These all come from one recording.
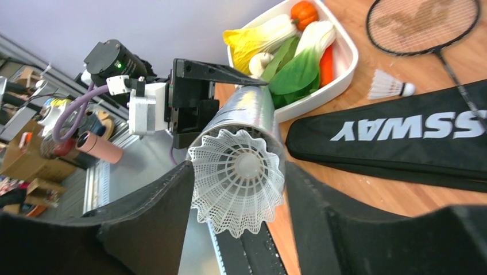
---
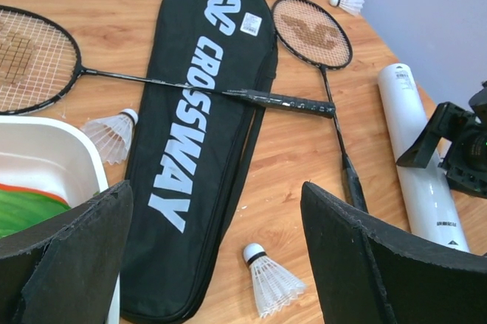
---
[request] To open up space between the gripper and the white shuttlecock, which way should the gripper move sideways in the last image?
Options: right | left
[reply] right
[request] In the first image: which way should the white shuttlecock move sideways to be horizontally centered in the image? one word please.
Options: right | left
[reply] left
